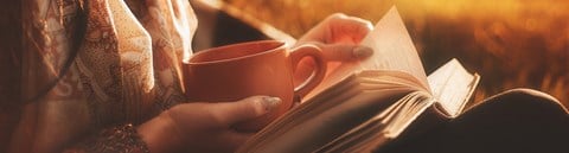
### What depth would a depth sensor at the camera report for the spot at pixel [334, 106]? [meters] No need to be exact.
Around 0.74 m

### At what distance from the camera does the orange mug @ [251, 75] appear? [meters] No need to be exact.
Around 0.84 m

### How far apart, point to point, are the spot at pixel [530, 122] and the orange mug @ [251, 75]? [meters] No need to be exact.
Around 0.24 m

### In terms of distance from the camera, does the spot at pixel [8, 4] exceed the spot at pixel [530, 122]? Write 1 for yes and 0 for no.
1

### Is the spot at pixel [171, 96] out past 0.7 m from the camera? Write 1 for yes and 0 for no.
1

